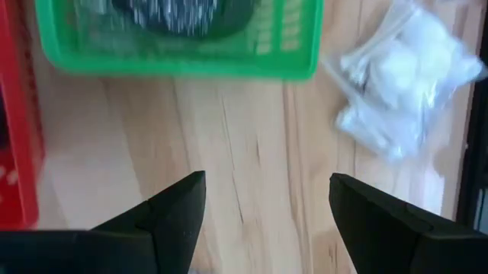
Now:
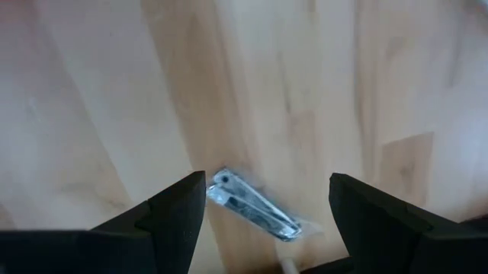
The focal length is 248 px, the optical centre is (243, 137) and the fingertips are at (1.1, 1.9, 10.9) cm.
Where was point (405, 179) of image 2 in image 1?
[332, 258]
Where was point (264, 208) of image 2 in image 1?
out of view
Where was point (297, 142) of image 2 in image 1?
[249, 244]
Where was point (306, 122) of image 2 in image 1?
[255, 227]
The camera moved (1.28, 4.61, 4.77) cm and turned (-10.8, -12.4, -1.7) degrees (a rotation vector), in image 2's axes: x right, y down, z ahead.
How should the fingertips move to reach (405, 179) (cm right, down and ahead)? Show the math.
In image 1: (332, 258)
Lens distortion: small
Corrected for the turn = (332, 258) rotated by (10.8, 12.4, 1.7) degrees = (386, 217)
Shift in y = 217 − 179 = 38 px
Pixels from centre = 217 − 137 = 80 px
Depth = (focal length × move down − pixels from centre × move ahead) ÷ shift = (248 × 4.61 − 80 × 4.77) ÷ 38 = (1143.28 − 381.6) ÷ 38 = 761.68 ÷ 38 = 20.0 cm
Right of the camera = (x − centre x) × depth ÷ focal length = (405 − 243) × 20.0 ÷ 248 = 13.1 cm
Down from the camera = (y − centre y) × depth ÷ focal length = (179 − 137) × 20.0 ÷ 248 = 3.4 cm
From the fingertips = (right, down, depth) − fingertips = (13.1, 3.4, 20.0) − (1.1, 1.9, 10.9) = (12.0, 1.5, 9.1) cm
Would closing now pinch that exact spot? no
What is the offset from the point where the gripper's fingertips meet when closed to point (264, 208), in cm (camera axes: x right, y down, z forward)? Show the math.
In image 1: out of view, so can't triangulate
Depth by eye ≈ 17.2 cm
Right of the camera = (x − centre x) × depth ÷ focal length = (264 − 243) × 17.2 ÷ 248 = 1.5 cm
Down from the camera = (y − centre y) × depth ÷ focal length = (208 − 137) × 17.2 ÷ 248 = 4.9 cm
From the fingertips = (right, down, depth) − fingertips = (1.5, 4.9, 17.2) − (1.1, 1.9, 10.9) = (0.4, 3.0, 6.3) cm
Would closing now pinch that exact spot? no
